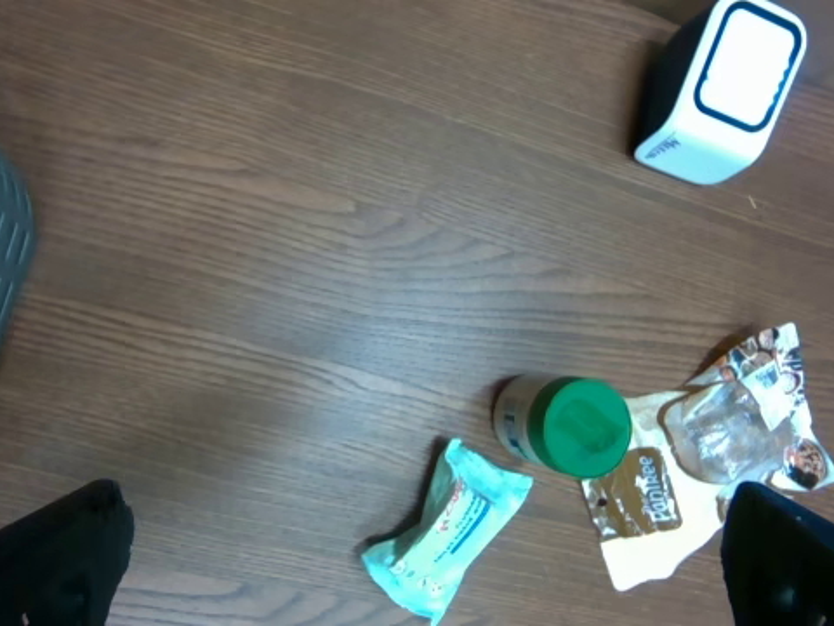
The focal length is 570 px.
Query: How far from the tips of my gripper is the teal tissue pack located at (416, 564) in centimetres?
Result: 32.4 centimetres
